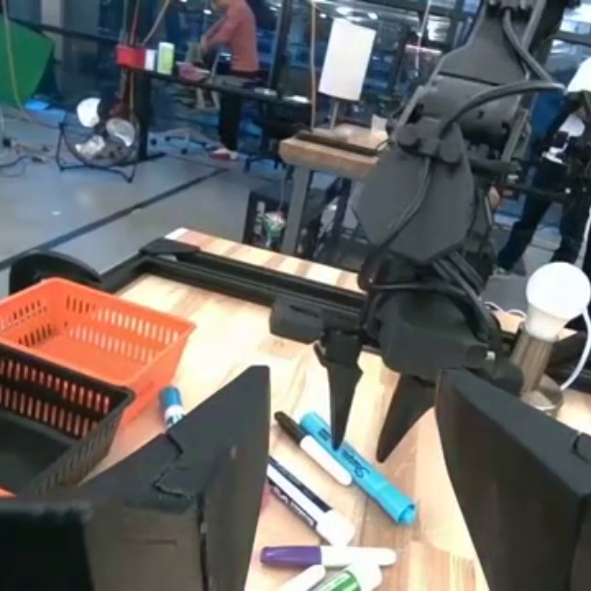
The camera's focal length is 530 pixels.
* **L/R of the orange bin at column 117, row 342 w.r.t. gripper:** left
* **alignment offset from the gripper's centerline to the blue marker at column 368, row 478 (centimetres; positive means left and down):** [-3.3, 20.3]
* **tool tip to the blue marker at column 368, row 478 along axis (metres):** 0.229
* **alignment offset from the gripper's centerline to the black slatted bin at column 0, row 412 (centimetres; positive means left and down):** [24.3, 16.0]
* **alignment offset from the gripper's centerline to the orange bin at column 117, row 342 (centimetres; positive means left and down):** [18.8, 14.8]
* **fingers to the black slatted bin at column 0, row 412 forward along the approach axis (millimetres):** 248
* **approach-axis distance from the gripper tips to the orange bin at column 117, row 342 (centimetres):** 35.0
